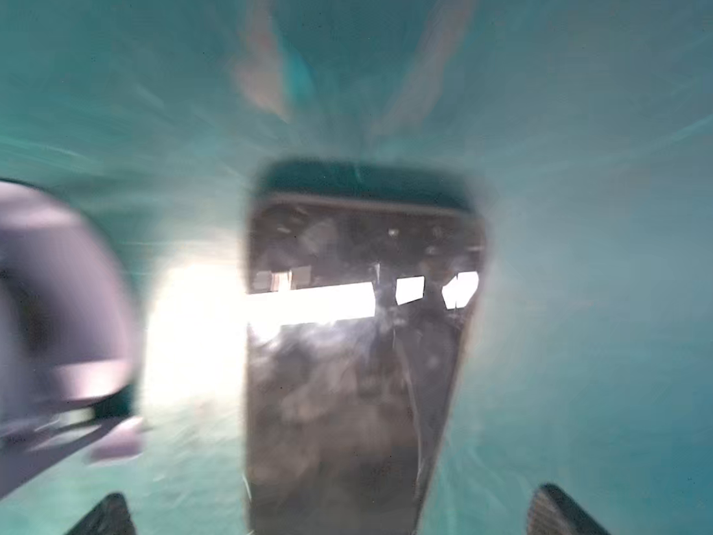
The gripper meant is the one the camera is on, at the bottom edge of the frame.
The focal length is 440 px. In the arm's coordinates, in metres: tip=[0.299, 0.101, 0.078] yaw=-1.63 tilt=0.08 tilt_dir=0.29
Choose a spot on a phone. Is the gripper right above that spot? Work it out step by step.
Phone: pixel (356, 378)
Spot straight below the gripper: (323, 373)
Offset right in the picture: about 0.011 m
Offset up in the picture: about -0.002 m
Picture right, in the arm's axes = (cos(yaw), sin(yaw)) = (cos(-1.63), sin(-1.63)) = (-0.059, -0.998)
Picture up, in the arm's axes = (-sin(yaw), cos(yaw)) = (0.998, -0.059)
Move = offset right * picture right + offset up * picture up = 0.011 * (-0.059, -0.998) + (-0.002) * (0.998, -0.059) = (-0.003, -0.011) m
Target = tip + move = (0.299, 0.101) + (-0.003, -0.011) = (0.296, 0.090) m
Length of the move = sqrt((-0.003)^2 + (-0.011)^2) = 0.011 m
Lined up (within 0.02 m)? 0.011 < 0.02, so yes
